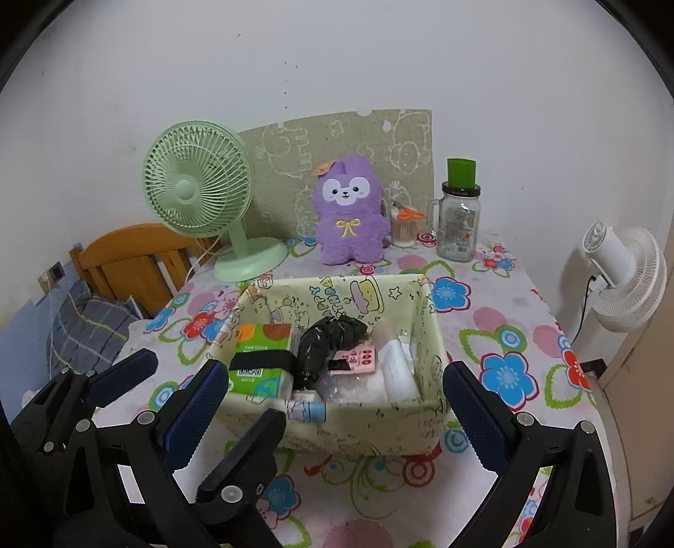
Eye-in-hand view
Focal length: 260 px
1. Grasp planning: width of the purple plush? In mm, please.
121 millimetres
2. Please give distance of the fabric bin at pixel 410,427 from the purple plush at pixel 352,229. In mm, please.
368 millimetres
